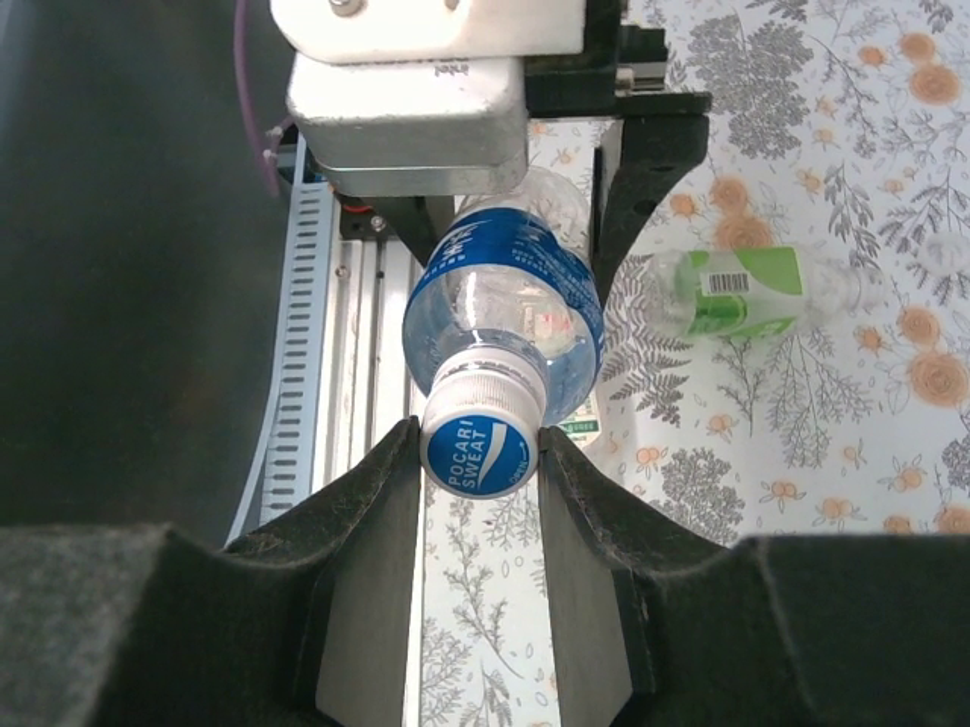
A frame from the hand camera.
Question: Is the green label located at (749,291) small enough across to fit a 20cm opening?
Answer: Yes.

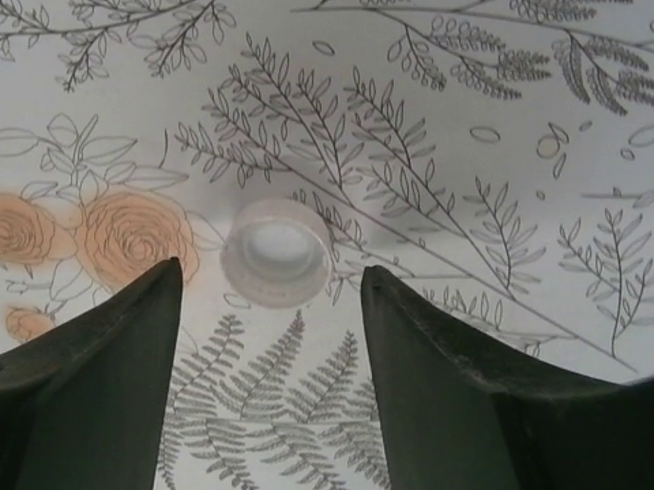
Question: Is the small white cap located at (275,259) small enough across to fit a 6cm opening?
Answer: Yes.

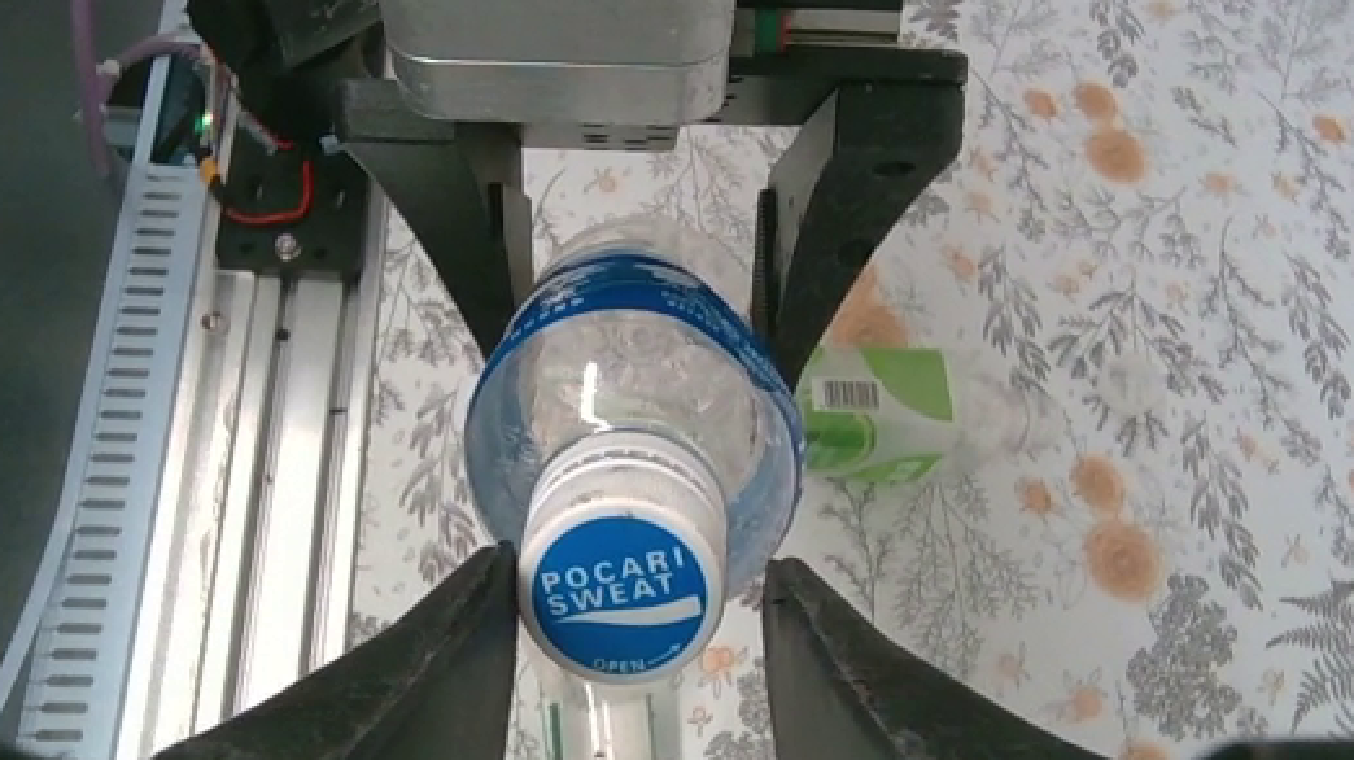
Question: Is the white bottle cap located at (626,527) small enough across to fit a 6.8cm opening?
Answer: Yes.

